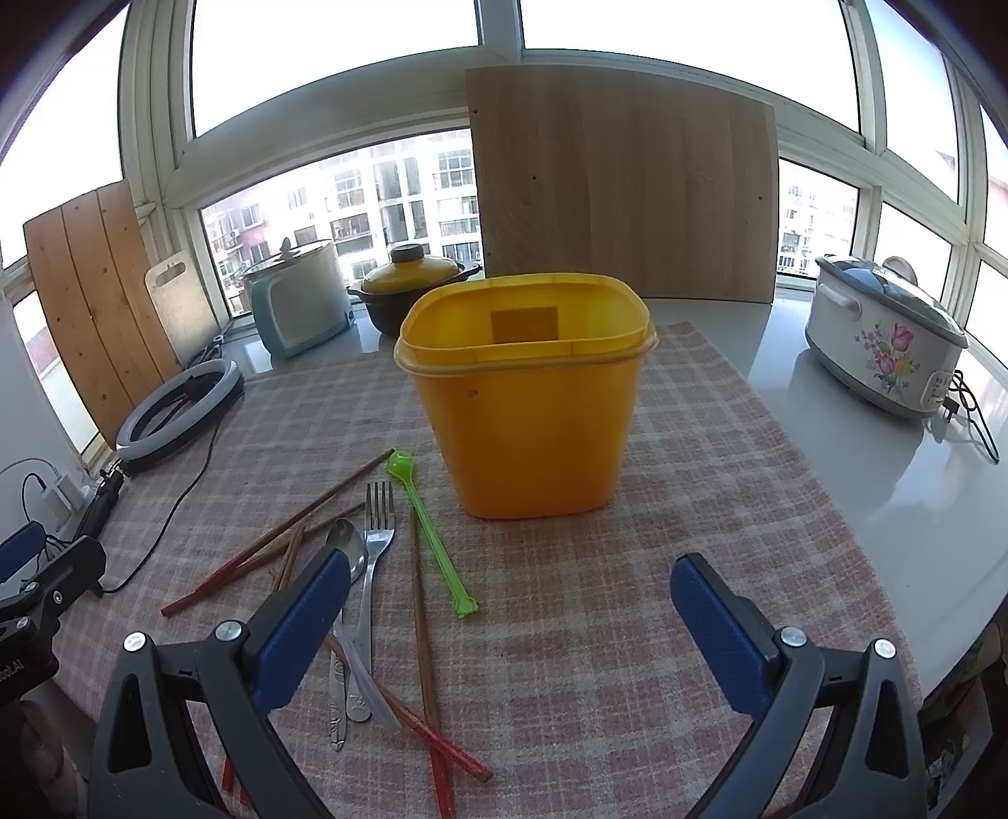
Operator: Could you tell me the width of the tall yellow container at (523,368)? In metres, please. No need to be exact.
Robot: 0.12
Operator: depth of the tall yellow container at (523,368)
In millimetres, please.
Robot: 180
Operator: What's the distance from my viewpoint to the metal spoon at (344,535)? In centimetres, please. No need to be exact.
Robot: 26
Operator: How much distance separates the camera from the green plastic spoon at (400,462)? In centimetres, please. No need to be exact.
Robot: 32
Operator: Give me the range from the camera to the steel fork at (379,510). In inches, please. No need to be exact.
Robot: 12
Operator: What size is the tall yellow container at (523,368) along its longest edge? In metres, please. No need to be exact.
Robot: 0.17
